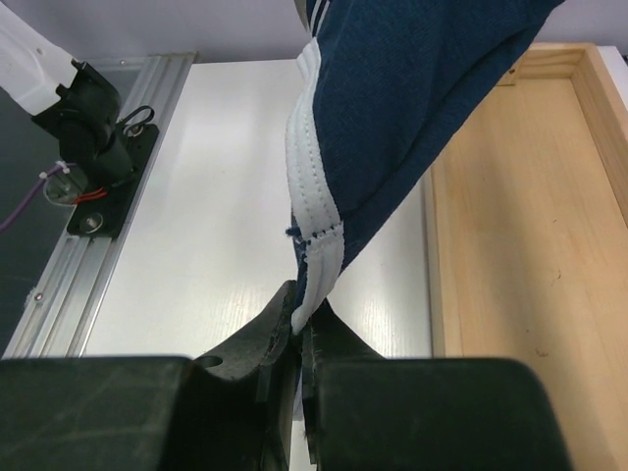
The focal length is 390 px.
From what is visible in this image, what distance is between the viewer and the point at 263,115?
0.583 metres

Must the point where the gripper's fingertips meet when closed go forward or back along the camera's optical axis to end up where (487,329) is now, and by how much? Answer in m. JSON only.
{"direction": "forward", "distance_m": 0.233}

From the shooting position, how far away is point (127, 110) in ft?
2.026

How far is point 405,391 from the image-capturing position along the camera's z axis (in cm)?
3.2

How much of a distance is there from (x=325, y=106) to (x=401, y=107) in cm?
2.0

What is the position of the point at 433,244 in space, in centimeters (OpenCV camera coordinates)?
(12.4, 0.7, 41.1)

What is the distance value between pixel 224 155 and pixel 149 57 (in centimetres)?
30.4

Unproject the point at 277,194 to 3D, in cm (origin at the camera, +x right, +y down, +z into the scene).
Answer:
(-5.0, -5.6, 50.0)

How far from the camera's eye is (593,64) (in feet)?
1.669

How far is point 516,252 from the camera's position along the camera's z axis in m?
0.424

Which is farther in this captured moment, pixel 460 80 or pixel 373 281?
pixel 373 281

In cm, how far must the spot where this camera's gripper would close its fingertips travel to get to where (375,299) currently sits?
27.6

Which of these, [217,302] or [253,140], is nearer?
[217,302]

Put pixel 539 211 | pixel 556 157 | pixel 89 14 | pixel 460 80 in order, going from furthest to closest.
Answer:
pixel 89 14, pixel 556 157, pixel 539 211, pixel 460 80

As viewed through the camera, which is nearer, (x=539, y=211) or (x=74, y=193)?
(x=539, y=211)

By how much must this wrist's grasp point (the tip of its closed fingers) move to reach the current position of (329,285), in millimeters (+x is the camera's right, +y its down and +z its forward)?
(9, -7, -51)

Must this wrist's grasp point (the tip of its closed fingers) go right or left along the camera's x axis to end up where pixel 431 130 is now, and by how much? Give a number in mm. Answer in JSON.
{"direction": "right", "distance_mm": 37}

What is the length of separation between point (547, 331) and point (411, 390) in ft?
1.360

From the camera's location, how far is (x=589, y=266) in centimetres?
40.7

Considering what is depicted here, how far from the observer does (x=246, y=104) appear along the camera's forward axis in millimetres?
600

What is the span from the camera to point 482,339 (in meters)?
0.378

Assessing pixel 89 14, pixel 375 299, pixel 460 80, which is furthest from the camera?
pixel 89 14

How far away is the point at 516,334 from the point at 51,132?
1.770ft

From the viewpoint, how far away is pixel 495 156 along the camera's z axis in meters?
0.498

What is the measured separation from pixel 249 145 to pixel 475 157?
306 millimetres

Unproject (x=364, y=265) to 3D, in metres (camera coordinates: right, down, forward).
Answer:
(0.054, 0.030, 0.435)

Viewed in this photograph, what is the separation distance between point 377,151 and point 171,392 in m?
0.079
